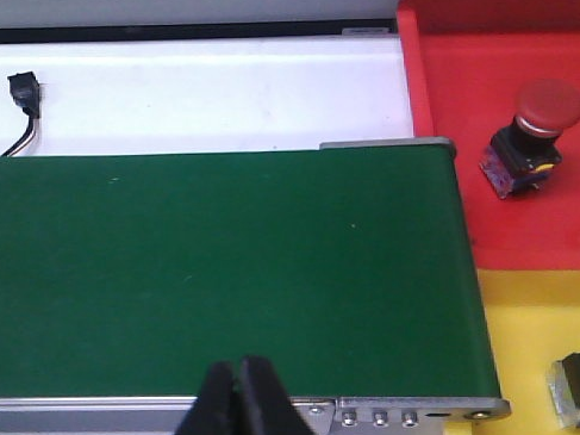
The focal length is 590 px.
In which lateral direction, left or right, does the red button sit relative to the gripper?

Right, no doubt.

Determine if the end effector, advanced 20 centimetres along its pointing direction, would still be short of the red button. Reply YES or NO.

YES

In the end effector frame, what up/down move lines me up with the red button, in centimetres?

A correction of 2.8 centimetres up.

